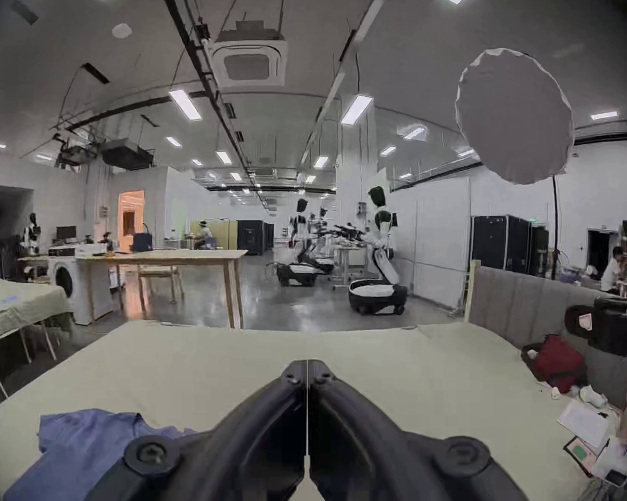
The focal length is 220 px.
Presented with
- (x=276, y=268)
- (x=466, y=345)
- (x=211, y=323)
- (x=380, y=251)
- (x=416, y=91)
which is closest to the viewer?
(x=466, y=345)

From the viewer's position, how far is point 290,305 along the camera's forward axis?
286.1 cm

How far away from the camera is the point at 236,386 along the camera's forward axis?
0.582 m

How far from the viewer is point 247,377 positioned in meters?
0.641

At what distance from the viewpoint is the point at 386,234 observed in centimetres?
245.0

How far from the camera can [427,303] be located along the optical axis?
9.488ft

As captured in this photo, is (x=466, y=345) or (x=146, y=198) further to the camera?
(x=146, y=198)

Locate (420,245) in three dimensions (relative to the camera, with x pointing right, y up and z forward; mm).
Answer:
(1616, 91, 3154)

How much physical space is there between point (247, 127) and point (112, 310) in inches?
292.95

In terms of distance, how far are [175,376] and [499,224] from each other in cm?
469.7

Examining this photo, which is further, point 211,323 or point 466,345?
point 211,323

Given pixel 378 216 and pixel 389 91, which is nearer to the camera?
pixel 378 216

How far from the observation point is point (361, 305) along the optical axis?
8.222 ft

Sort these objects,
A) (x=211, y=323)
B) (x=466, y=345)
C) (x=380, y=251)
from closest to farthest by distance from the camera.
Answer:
(x=466, y=345), (x=211, y=323), (x=380, y=251)

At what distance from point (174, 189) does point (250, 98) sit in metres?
3.727

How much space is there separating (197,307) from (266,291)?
120.4 cm

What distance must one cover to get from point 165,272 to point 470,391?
3138 millimetres

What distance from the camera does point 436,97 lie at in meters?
4.739

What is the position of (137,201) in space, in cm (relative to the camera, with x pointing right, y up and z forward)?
(-565.9, 168.1, 570.0)

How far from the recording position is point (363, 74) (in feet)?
14.333

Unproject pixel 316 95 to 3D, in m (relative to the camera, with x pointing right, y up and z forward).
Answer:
(0.104, 4.413, 5.422)

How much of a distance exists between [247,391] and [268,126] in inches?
326.76

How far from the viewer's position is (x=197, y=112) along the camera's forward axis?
3540 millimetres
